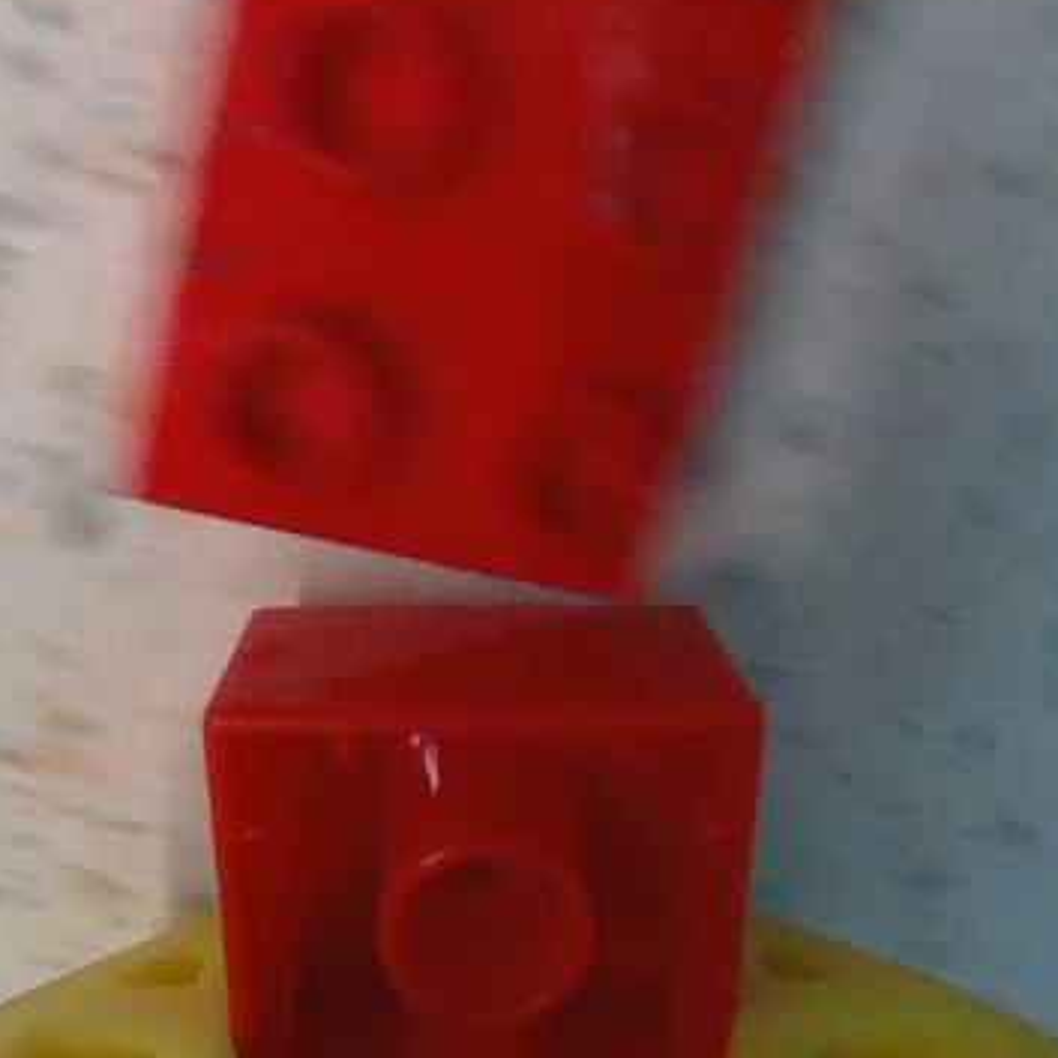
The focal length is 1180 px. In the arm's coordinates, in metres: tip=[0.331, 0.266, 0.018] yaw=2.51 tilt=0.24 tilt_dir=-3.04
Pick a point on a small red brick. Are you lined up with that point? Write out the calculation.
Small red brick: at (487, 864)
Spot straight below the gripper: (489, 981)
Error right in the image ≈ -0.005 m
Error up in the image ≈ 0.025 m
Image right, in the arm's axes = (cos(yaw), sin(yaw)) = (cos(2.51), sin(2.51)) = (-0.807, 0.590)
Image up, in the arm's axes = (-sin(yaw), cos(yaw)) = (-0.590, -0.807)
Move = error right · image right + error up · image up = -0.005 · (-0.807, 0.590) + 0.025 · (-0.590, -0.807) = (-0.011, -0.023) m
Goal = tip + move = (0.331, 0.266) + (-0.011, -0.023) = (0.320, 0.243) m
Distance to move = √((-0.011)² + (-0.023)²) = 0.025 m
Lined up (within 0.02 m)? 0.025 ≥ 0.02, so no
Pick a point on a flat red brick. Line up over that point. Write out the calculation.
Flat red brick: at (469, 175)
Spot straight below the gripper: (489, 981)
Error right in the image ≈ -0.003 m
Error up in the image ≈ 0.061 m
Image right, in the arm's axes = (cos(yaw), sin(yaw)) = (cos(2.51), sin(2.51)) = (-0.807, 0.590)
Image up, in the arm's axes = (-sin(yaw), cos(yaw)) = (-0.590, -0.807)
Move = error right · image right + error up · image up = -0.003 · (-0.807, 0.590) + 0.061 · (-0.590, -0.807) = (-0.034, -0.051) m
Goal = tip + move = (0.331, 0.266) + (-0.034, -0.051) = (0.297, 0.215) m
Distance to move = √((-0.034)² + (-0.051)²) = 0.061 m
Lined up before the move (within 0.02 m)? 0.061 ≥ 0.02, so no
